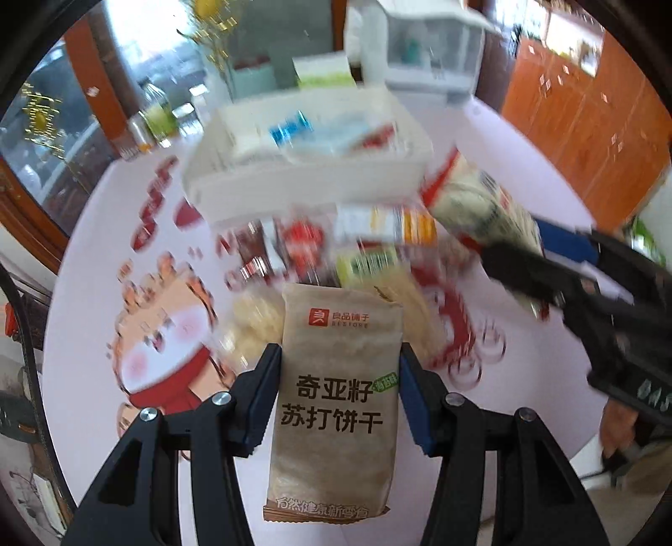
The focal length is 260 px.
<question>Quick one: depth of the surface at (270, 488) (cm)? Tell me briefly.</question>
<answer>Around 9.4 cm.</answer>
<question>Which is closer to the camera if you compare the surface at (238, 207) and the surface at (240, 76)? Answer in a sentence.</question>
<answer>That's the surface at (238, 207).</answer>
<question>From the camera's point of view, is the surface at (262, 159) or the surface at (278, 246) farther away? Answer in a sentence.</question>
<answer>The surface at (262, 159) is deeper.</answer>
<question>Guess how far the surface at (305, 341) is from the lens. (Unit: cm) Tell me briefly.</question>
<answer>Estimated at 12.0 cm.</answer>
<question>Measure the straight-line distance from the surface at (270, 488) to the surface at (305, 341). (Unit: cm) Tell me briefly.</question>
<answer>Around 7.9 cm, point to point.</answer>
